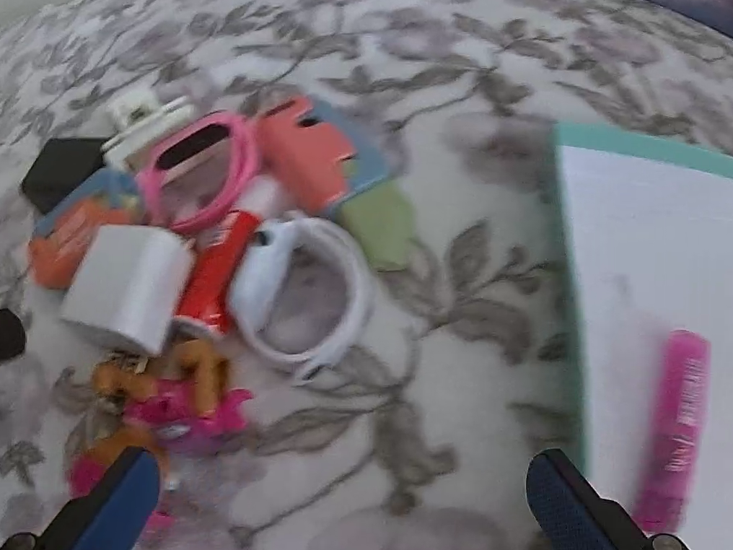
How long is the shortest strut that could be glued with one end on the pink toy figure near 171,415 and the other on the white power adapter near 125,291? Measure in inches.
0.3
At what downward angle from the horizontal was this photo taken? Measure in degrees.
62
